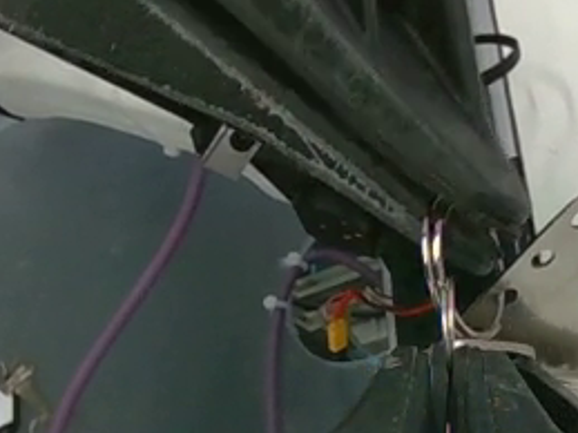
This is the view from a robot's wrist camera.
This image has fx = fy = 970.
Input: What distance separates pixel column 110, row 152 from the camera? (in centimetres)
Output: 74.1
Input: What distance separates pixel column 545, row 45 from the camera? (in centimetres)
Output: 54.4
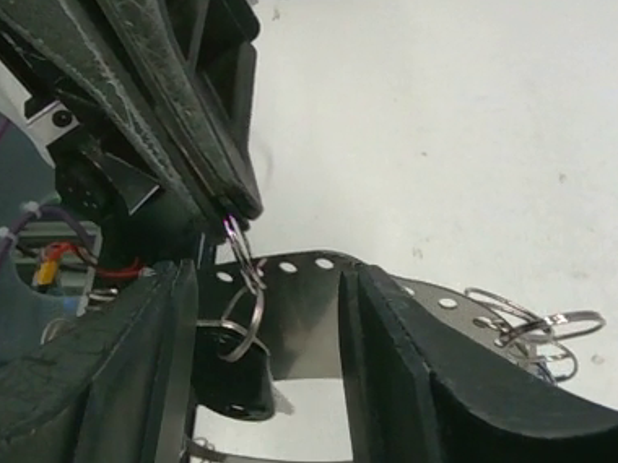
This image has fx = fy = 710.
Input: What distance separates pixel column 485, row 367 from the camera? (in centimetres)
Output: 9.2
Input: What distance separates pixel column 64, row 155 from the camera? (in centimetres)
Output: 38.7
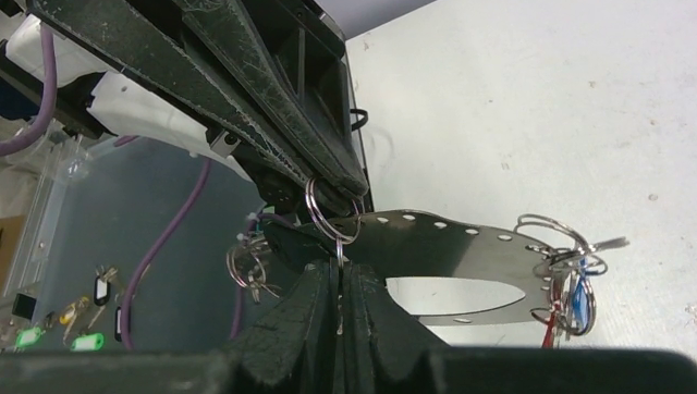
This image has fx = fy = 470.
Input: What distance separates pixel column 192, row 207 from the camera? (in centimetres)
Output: 61.8
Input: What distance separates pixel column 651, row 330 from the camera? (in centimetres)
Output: 34.0
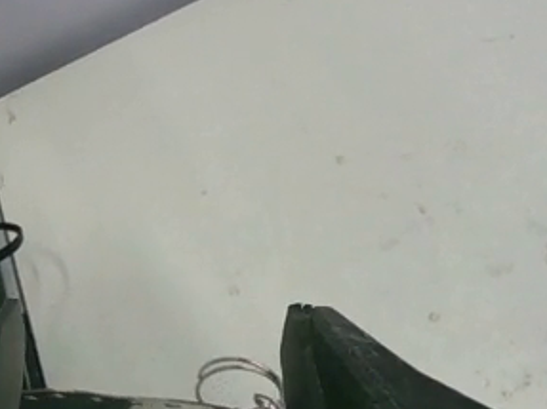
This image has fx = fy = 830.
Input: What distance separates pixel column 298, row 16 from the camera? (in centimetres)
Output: 68.0
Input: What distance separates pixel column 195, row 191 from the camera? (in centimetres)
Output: 59.9
